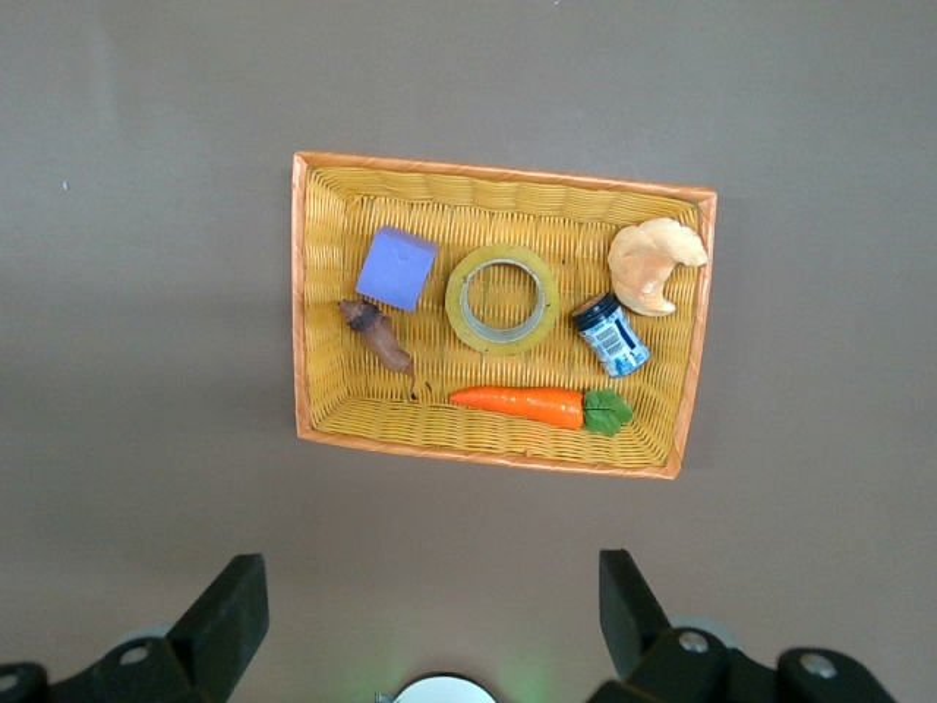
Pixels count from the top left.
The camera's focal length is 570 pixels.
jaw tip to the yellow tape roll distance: 0.417m
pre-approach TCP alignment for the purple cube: left 0.054m, up 0.101m
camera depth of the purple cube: 0.533m
